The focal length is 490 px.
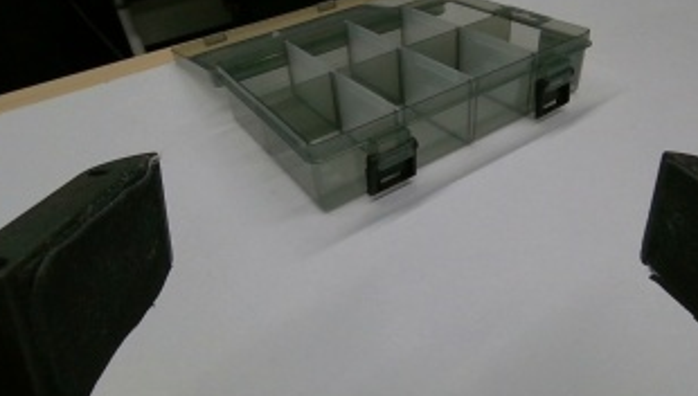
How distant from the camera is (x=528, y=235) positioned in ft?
0.71

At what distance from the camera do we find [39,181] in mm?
294

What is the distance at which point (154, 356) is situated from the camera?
0.19 meters

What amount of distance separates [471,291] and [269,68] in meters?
0.21

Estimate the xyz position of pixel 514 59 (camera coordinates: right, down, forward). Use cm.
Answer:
(9.8, -8.2, 28.1)

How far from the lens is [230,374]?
0.592 feet

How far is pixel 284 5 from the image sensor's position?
1.19 m

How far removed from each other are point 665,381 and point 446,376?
71mm

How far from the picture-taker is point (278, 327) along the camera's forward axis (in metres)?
0.19

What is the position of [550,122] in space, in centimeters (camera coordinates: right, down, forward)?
(12.1, -4.5, 28.6)

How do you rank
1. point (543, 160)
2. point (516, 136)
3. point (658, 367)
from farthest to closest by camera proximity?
point (516, 136), point (543, 160), point (658, 367)

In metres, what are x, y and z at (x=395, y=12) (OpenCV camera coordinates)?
(0.035, -0.140, 0.358)

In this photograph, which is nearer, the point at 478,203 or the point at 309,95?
the point at 478,203

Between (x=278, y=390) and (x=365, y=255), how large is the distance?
0.07 metres

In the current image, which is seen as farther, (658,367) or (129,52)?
(129,52)

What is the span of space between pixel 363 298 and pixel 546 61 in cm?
17.4

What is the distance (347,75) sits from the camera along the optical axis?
29.2 cm

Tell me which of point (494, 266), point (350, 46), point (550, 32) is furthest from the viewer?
point (350, 46)

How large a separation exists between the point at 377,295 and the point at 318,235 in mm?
46

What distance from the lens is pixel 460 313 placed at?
7.43 inches

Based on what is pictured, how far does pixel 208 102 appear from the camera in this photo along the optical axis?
35.6 centimetres

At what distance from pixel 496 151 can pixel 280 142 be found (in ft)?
0.39

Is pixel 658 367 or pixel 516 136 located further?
pixel 516 136
